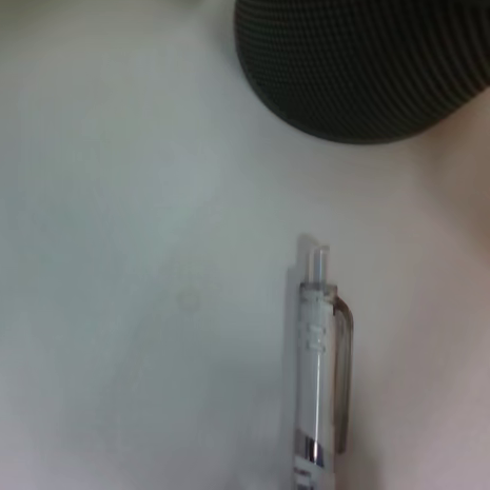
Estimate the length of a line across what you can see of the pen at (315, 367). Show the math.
Actual span ≈ 1.5 cm
Opposite edges: (297, 367), (350, 369)
Span in the image = √((350 - 297)² + (369 - 367)²) = 53 px
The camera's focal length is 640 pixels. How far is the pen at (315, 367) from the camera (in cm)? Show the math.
Distance from the camera = focal length · actual span / span in the image = 640 · 1.5 / 53 = 18.1 cm
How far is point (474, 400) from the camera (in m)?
0.187
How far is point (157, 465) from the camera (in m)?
0.191
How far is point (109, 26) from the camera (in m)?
0.204
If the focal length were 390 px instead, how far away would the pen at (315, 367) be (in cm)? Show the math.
Distance from the camera = focal length · actual span / span in the image = 390 · 1.5 / 53 = 11.0 cm
